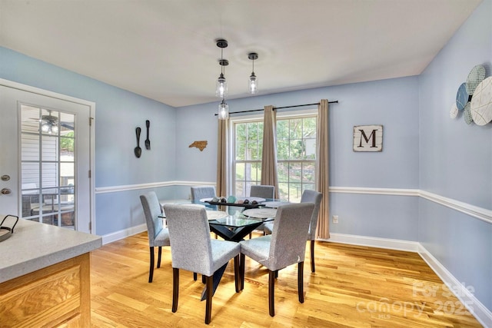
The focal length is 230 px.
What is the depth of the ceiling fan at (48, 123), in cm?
277.3
